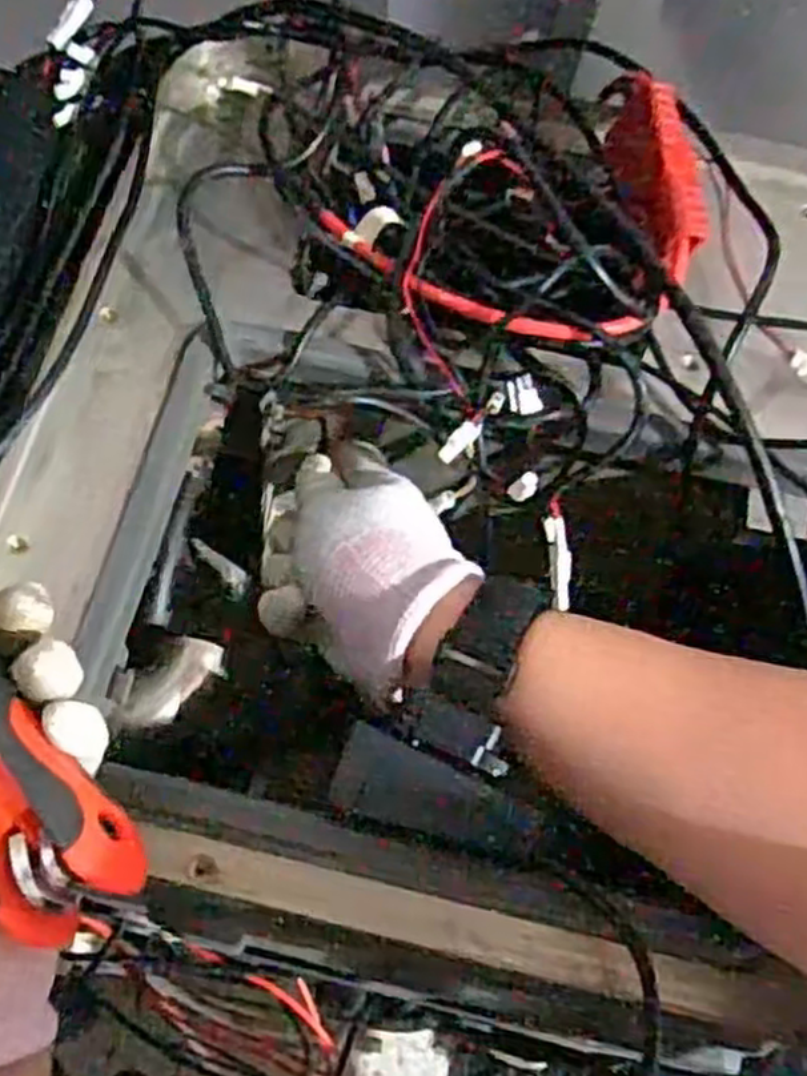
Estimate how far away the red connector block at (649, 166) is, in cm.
41.0
